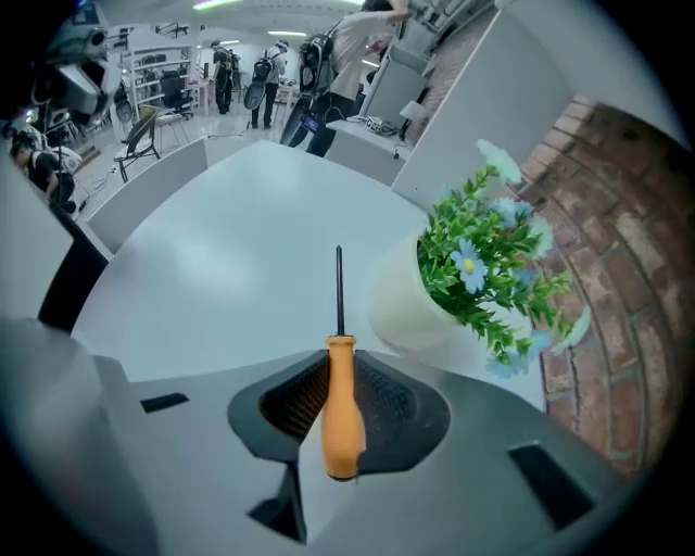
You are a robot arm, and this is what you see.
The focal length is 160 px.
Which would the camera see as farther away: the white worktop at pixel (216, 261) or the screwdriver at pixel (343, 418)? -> Of the white worktop at pixel (216, 261) and the screwdriver at pixel (343, 418), the more remote from the camera is the white worktop.
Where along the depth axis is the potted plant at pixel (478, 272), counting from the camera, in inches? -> Relative to the camera, the potted plant at pixel (478, 272) sits at a depth of 3.9 in.
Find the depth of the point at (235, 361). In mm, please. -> The range from the camera to the point at (235, 361) is 118 mm.
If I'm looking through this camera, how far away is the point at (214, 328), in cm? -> The camera sees the point at (214, 328) at a depth of 12.4 cm.
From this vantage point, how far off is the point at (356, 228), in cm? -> The estimated depth of the point at (356, 228) from the camera is 25.8 cm.
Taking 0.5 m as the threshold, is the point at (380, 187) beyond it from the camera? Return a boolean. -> False
